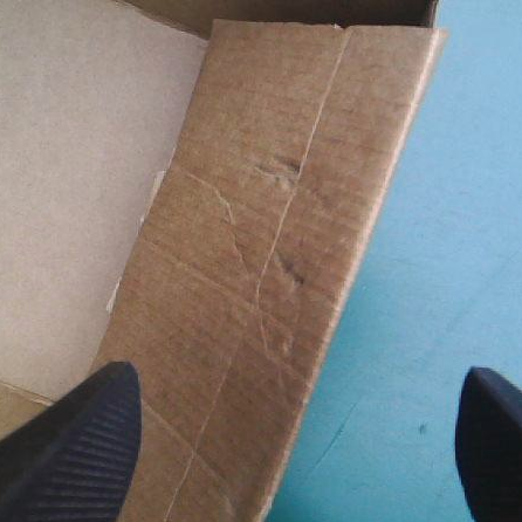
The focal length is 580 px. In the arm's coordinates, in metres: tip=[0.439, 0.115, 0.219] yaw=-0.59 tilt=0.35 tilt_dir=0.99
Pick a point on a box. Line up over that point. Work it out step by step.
Box: pixel (121, 251)
Spot straight below the gripper: (297, 373)
Gap right in the image ~ -0.078 m
Gap up in the image ~ 0.030 m
Image right, in the arm's axes = (cos(yaw), sin(yaw)) = (cos(-0.59), sin(-0.59)) = (0.831, -0.556)
Image up, in the arm's axes = (-sin(yaw), cos(yaw)) = (0.556, 0.831)
Move = gap right * image right + gap up * image up = -0.078 * (0.831, -0.556) + 0.030 * (0.556, 0.831) = (-0.048, 0.068) m
New position = tip + move = (0.439, 0.115) + (-0.048, 0.068) = (0.391, 0.183) m
Length of the move = sqrt((-0.048)**2 + 0.068**2) = 0.083 m
Lined up before the move (within 0.02 m)? 0.083 >= 0.02, so no
